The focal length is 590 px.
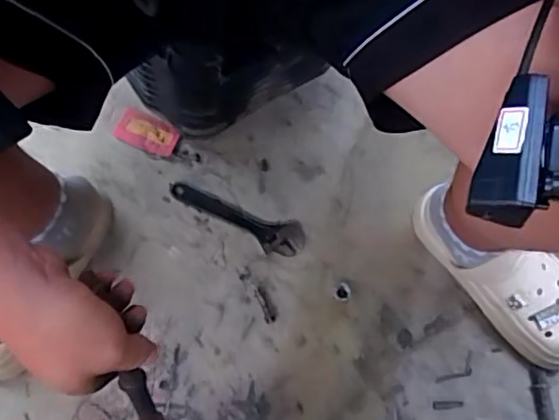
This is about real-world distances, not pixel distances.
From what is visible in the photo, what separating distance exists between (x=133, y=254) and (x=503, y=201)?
0.609m

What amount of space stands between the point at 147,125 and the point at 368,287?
0.386m

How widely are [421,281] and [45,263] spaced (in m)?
0.573

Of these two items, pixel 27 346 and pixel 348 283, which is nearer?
pixel 27 346

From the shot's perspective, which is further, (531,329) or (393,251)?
(393,251)

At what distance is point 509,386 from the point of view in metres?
0.776

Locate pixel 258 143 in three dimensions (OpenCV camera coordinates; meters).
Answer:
(-0.030, -0.096, 0.855)

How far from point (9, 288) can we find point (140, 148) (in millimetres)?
537

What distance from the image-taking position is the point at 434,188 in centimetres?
79.0

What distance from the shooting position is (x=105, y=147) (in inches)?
32.65

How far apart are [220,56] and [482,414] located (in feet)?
1.809

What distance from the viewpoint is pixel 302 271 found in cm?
80.2

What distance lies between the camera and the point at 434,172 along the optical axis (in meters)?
0.833

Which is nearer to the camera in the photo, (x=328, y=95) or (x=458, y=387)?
(x=458, y=387)

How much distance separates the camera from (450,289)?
0.810 metres

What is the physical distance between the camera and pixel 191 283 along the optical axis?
798mm

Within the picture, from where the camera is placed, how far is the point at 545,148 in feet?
0.901

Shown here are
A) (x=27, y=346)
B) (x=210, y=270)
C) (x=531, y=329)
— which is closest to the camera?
(x=27, y=346)

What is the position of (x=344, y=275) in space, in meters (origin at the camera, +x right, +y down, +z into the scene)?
(0.088, 0.088, 0.804)

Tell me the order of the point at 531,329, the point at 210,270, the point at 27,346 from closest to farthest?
the point at 27,346, the point at 531,329, the point at 210,270

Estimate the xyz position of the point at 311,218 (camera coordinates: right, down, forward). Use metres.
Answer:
(0.045, 0.012, 0.827)

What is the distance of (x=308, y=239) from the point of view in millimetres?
818

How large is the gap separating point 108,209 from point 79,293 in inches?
18.58
